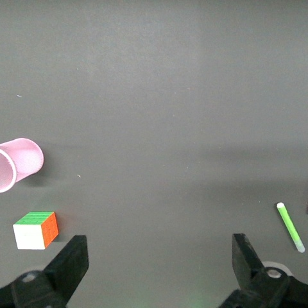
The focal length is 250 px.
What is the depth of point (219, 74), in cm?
47.4
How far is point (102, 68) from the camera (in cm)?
48.2
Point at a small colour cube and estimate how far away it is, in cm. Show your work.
Position in the image: (35, 230)
Opposite edges: (35, 212), (35, 249)
Span in pixels = 249 - 212 = 37 px
Real span ≈ 8.1 cm
Distance from the camera = focal length · real span / span in pixels = 250 · 8.1 / 37 = 54.7 cm
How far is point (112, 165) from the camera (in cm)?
53.5
